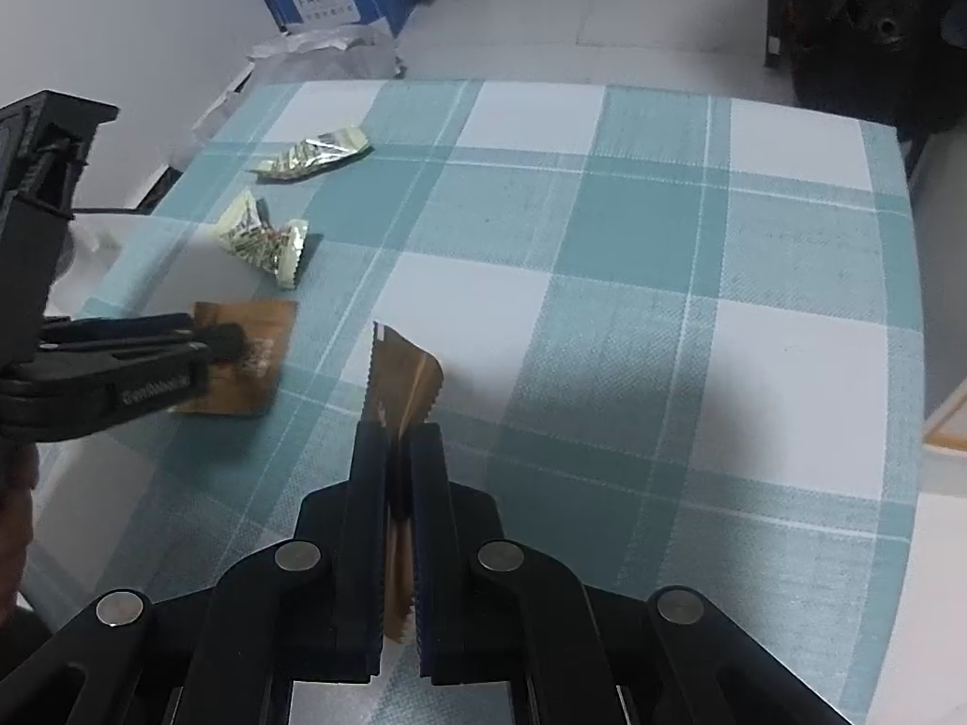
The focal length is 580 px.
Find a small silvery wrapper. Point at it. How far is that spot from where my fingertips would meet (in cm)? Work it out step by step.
Where the fingertips would meet: at (404, 451), depth ≈ 12.9 cm
Small silvery wrapper: at (328, 149), depth ≈ 31.9 cm
Ahead = object depth - fingertip depth = 31.9 - 12.9 = 19.0 cm
Right of the fingertips ≈ -4.1 cm
Down from the fingertips ≈ -11.7 cm
Distance = sqrt(ahead^2 + right^2 + down^2) = sqrt(19.0^2 + (-4.1)^2 + (-11.7)^2) = 22.7 cm
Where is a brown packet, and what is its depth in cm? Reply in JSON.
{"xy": [240, 386], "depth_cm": 24.9}
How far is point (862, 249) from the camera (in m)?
0.182
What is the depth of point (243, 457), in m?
0.233
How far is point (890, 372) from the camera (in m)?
0.152
